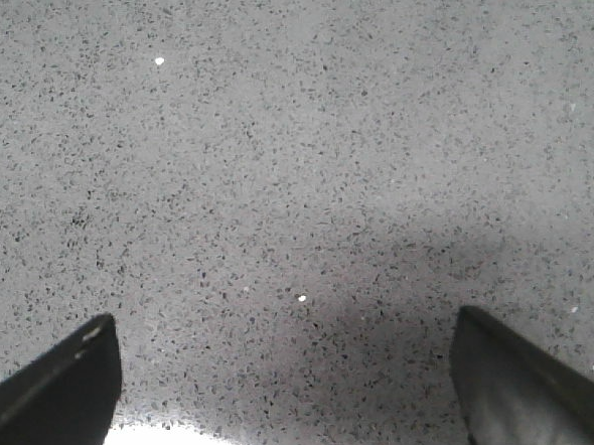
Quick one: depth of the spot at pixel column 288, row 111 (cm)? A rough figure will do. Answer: 28 cm.
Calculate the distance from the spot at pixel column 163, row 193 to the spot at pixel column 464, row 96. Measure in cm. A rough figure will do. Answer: 18 cm.
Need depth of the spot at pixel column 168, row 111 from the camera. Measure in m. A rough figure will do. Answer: 0.28 m.
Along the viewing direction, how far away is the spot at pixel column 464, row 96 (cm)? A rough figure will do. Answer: 28 cm.
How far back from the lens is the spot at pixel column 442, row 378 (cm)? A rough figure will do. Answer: 24 cm.
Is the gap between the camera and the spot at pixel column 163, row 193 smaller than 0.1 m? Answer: No.
